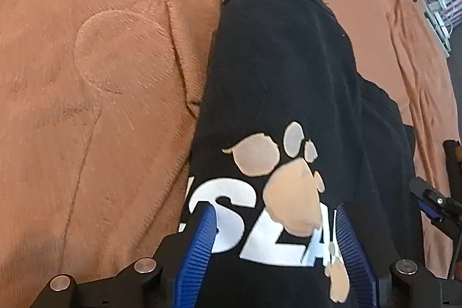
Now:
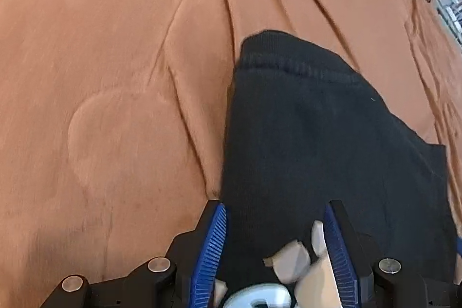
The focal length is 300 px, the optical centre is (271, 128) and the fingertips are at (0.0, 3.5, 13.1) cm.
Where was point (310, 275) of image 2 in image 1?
[280, 177]
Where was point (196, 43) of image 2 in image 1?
out of view
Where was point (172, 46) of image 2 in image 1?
out of view
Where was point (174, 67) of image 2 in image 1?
[169, 2]
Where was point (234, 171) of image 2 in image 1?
[213, 86]
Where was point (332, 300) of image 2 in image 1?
[305, 208]
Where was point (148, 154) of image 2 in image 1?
[140, 61]
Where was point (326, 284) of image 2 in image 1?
[299, 188]
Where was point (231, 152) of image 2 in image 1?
[212, 73]
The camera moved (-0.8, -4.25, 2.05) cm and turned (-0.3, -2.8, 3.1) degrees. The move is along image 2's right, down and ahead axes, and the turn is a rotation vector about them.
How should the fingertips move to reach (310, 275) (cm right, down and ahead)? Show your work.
Same point in image 1: (280, 177)
Lens distortion: too large to triangulate
Depth by eye ~ 12.6 cm
Right of the camera ~ 1.8 cm
Down from the camera ~ 6.8 cm
From the fingertips = (right, down, depth) - fingertips = (1.8, 6.8, 12.6) - (0.0, 3.5, 13.1) = (1.8, 3.3, -0.5) cm
Would the fingertips close on that exact spot? no
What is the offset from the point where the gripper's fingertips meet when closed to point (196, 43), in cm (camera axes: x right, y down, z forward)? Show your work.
Same point in image 1: out of view, so can't triangulate
Depth by eye ~ 16.2 cm
Right of the camera ~ -4.2 cm
Down from the camera ~ -4.8 cm
From the fingertips = (right, down, depth) - fingertips = (-4.2, -4.8, 16.2) - (0.0, 3.5, 13.1) = (-4.2, -8.3, 3.1) cm
Would the fingertips close on that exact spot? no
